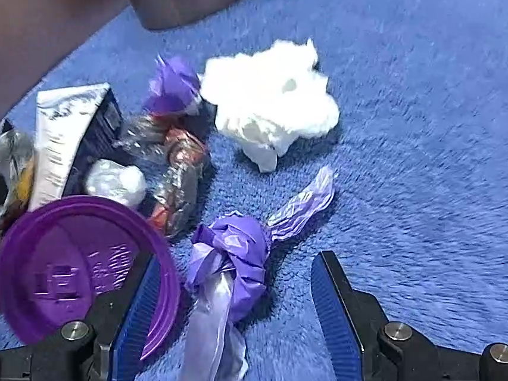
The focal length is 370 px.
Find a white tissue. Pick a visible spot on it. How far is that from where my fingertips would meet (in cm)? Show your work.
Where the fingertips would meet: pixel (238, 266), depth ≈ 12.9 cm
White tissue: pixel (273, 98), depth ≈ 18.6 cm
Forward = object depth - fingertip depth = 18.6 - 12.9 = 5.7 cm
Right of the fingertips ≈ 1.8 cm
Down from the fingertips ≈ -7.1 cm
Straight-line distance = √(forward² + right² + down²) = √(5.7² + 1.8² + (-7.1)²) = 9.3 cm
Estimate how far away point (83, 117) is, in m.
0.205
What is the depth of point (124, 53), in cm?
35.8
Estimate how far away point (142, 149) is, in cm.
21.6
